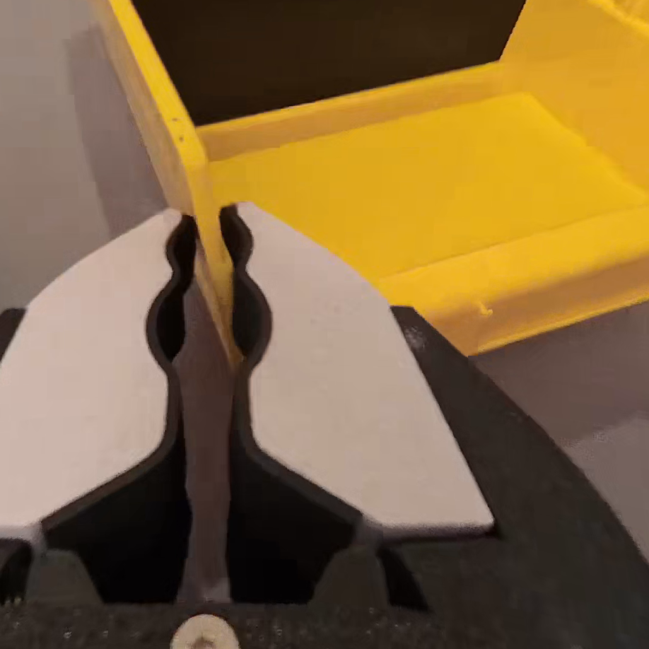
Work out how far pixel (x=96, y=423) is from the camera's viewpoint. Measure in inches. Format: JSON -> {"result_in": 2.8}
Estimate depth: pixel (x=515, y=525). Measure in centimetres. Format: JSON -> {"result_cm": 7.1}
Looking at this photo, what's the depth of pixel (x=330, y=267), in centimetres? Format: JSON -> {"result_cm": 10.5}
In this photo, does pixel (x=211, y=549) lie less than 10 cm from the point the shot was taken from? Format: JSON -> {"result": false}
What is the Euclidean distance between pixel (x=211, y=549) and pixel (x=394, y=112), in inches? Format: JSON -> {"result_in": 8.0}
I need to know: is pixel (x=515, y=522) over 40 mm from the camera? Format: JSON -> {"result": true}
